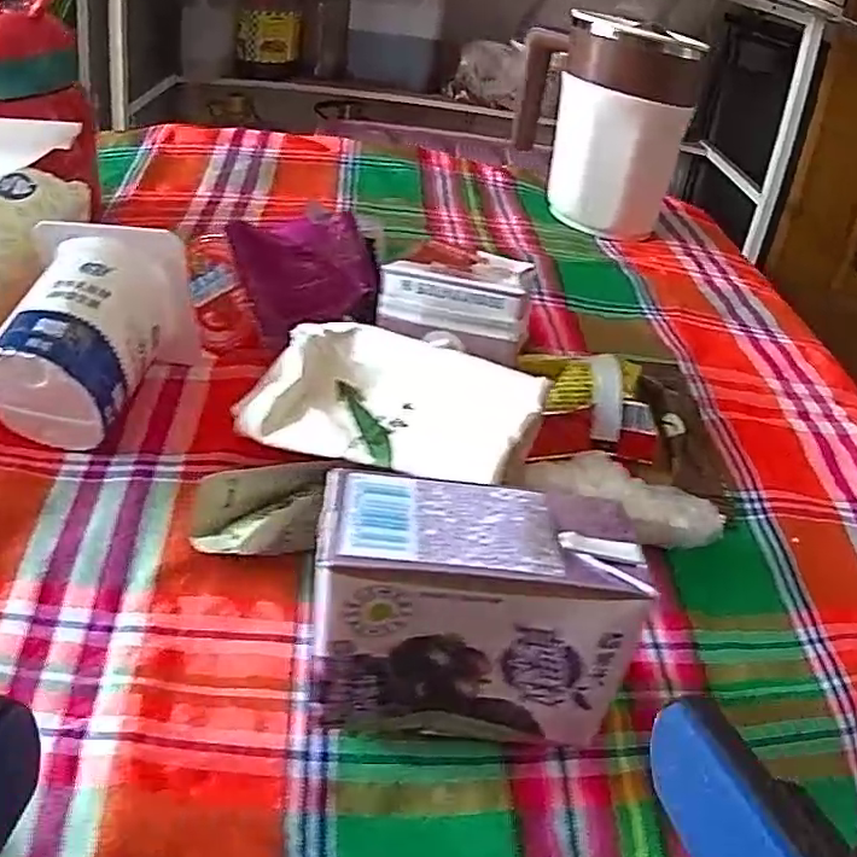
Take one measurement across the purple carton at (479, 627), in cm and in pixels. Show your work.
Real size: about 6.0 cm
Opposite edges: (469, 739), (492, 486)
Size in the image = sqrt((492 - 469)^2 + (739 - 486)^2) = 254 px
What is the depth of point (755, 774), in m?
0.083
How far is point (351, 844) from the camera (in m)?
0.152
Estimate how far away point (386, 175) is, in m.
0.452
